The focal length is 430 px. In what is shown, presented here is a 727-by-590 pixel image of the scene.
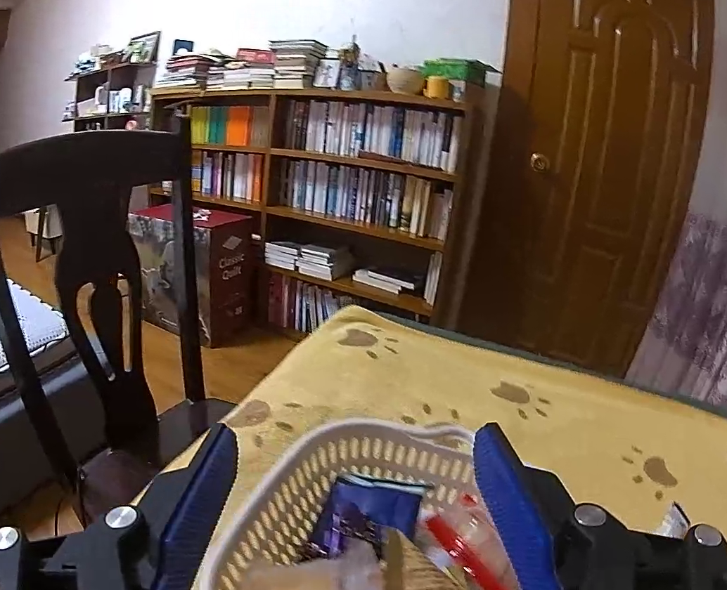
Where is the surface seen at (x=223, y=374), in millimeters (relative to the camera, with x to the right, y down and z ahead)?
(-554, 310, 1638)

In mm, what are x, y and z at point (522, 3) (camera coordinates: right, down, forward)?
(621, -1144, 1321)

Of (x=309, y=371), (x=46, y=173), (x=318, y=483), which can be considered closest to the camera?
(x=318, y=483)

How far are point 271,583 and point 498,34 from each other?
5.895 feet

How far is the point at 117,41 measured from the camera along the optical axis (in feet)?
7.355

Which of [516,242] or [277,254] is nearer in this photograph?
[516,242]

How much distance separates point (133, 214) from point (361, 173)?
41.58 inches

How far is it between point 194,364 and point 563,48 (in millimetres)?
1624

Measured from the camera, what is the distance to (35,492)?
0.852m

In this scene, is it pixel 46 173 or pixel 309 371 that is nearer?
pixel 309 371

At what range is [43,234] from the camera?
260.9 cm

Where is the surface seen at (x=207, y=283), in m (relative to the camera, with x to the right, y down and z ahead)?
(-0.632, -0.052, 1.677)

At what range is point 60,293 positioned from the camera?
51.1cm

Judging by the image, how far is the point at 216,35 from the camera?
6.243 ft

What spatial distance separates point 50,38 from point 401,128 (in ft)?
11.720

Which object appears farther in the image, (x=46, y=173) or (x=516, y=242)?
(x=516, y=242)

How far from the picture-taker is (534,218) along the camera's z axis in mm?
1587

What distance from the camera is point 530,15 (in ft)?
4.361

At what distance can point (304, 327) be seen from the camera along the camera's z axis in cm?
193.3

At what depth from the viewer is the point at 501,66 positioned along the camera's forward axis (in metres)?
1.448

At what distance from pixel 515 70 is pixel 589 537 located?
173.1 cm

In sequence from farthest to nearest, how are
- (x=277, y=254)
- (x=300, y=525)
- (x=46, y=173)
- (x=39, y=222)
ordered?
(x=39, y=222) > (x=277, y=254) > (x=46, y=173) > (x=300, y=525)

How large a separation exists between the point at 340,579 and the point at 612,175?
5.549 ft
